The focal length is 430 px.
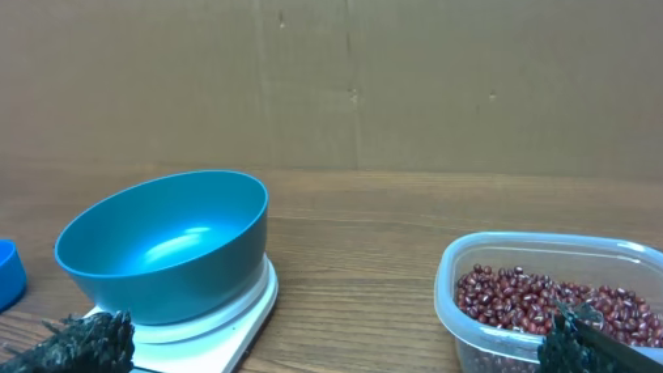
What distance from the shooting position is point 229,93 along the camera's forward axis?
681 mm

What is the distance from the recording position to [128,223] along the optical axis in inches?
15.91

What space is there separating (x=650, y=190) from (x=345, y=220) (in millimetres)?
388

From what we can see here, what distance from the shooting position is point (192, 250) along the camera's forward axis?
0.416 metres

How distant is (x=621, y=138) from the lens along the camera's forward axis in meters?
0.532

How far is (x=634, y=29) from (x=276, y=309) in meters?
0.509

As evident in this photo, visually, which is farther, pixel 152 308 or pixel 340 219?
pixel 340 219

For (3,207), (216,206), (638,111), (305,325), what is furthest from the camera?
(3,207)

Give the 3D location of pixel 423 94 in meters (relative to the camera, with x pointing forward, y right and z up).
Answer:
(0.587, 0.128, 0.128)

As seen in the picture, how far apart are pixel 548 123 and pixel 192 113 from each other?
1.797 ft

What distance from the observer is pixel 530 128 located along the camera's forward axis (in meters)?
0.562

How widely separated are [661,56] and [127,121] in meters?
0.807

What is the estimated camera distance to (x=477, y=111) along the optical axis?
0.574 meters

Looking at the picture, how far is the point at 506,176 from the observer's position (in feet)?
1.958

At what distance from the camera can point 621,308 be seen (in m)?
0.291

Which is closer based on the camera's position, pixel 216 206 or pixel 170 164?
pixel 216 206

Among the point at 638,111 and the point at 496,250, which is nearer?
the point at 496,250

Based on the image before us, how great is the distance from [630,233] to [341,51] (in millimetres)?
417

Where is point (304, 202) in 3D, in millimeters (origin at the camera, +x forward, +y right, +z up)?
(582, -37, -21)

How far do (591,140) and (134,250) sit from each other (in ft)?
1.832

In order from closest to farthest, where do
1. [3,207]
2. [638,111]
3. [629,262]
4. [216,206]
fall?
[629,262] < [216,206] < [638,111] < [3,207]

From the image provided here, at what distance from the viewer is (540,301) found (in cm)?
30.1

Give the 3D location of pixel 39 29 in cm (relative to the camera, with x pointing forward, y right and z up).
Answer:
(74.2, -50.8, 27.4)
